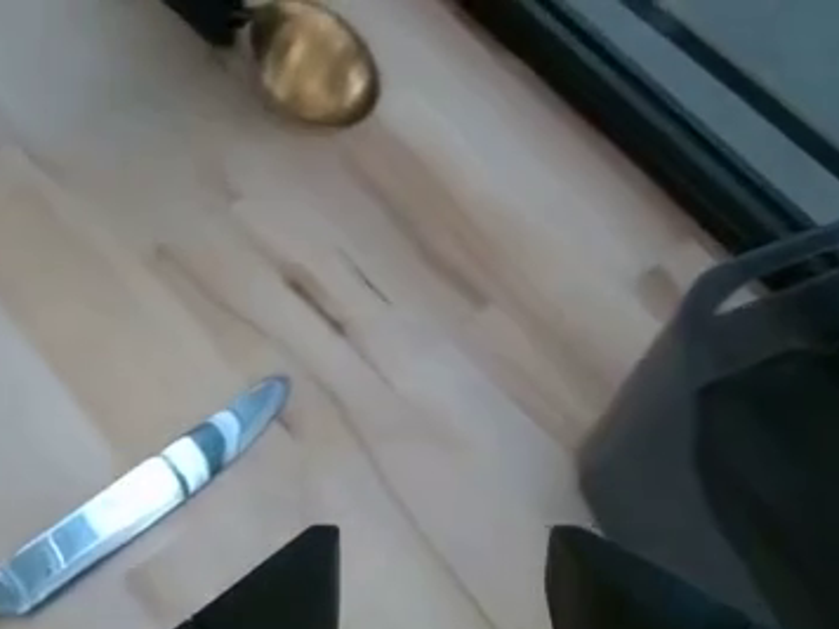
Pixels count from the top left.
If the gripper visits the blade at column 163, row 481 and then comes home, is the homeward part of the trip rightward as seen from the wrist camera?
yes
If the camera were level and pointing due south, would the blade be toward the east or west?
east
